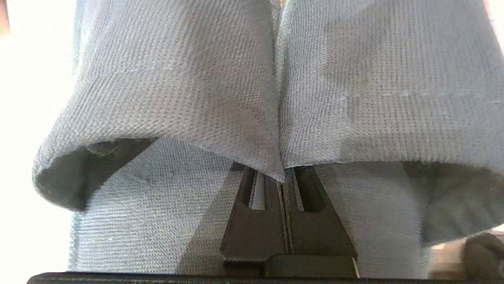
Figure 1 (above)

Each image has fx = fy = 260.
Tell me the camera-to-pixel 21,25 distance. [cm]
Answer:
48 cm
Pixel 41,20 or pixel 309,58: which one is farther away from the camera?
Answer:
pixel 41,20
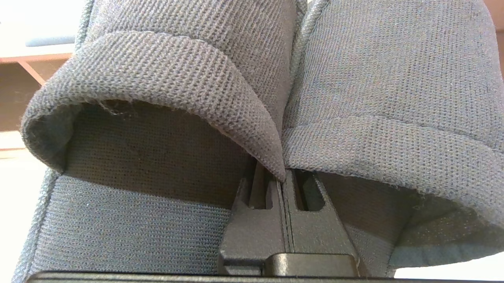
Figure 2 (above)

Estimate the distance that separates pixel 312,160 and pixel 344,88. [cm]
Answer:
4 cm
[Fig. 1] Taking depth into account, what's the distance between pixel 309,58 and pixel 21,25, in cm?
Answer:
60 cm
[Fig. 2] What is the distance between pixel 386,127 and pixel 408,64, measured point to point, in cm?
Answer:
4 cm
